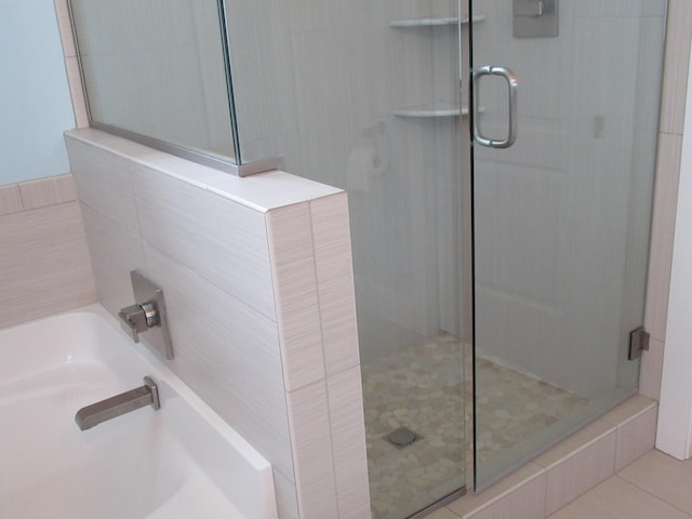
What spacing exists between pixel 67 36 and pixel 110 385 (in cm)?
88

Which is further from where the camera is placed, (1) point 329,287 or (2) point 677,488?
(2) point 677,488

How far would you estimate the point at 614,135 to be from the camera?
1.85 m

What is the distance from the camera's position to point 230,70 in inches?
49.2

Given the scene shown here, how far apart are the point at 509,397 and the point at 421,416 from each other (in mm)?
266

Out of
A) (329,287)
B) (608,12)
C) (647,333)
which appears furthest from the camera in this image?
(647,333)

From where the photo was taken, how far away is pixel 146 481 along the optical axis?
166 cm

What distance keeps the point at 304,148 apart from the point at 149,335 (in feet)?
1.89

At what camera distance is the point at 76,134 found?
72.8 inches

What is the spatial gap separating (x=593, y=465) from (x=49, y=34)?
1.74 meters

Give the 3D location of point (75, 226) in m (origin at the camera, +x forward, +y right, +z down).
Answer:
(1.96, -0.71, -0.09)

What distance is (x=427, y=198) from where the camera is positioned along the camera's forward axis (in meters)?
1.67

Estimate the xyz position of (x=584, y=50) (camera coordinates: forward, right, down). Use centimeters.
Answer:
(172, 55, -48)

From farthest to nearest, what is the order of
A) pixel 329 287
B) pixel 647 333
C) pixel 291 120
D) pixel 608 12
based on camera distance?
pixel 647 333 → pixel 608 12 → pixel 291 120 → pixel 329 287

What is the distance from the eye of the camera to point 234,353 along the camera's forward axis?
4.40ft

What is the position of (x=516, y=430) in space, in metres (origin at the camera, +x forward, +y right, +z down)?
(1.84, 0.42, 0.42)

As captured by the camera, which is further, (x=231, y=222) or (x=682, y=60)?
(x=682, y=60)

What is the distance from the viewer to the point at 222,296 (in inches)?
52.2

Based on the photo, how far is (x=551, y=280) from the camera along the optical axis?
6.09 ft

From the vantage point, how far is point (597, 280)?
6.40ft

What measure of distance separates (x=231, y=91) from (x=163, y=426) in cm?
78

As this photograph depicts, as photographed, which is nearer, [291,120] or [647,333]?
[291,120]

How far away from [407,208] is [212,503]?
2.43ft
